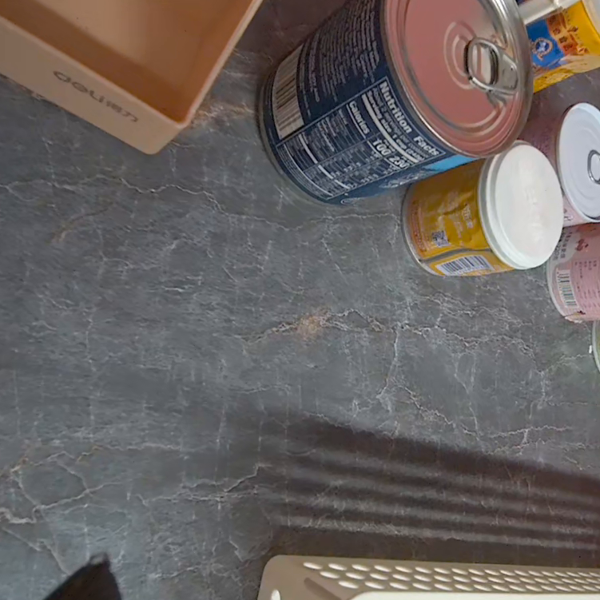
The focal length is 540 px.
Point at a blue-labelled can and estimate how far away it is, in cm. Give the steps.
Location: (401, 94)
Opposite edges: (334, 13), (473, 158)
Span in the image = sqrt((473 - 334)^2 + (158 - 13)^2) = 201 px
Real span ≈ 8.0 cm
Distance from the camera = focal length * real span / span in the image = 540 * 8.0 / 201 = 21.5 cm
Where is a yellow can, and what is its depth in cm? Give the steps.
Location: (486, 211)
Opposite edges: (411, 250), (561, 190)
Span in the image = sqrt((561 - 411)^2 + (250 - 190)^2) = 162 px
Real span ≈ 9.3 cm
Distance from the camera = focal length * real span / span in the image = 540 * 9.3 / 162 = 31.0 cm
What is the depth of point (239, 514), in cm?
26.3
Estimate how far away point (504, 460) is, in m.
0.382
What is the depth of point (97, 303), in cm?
23.2
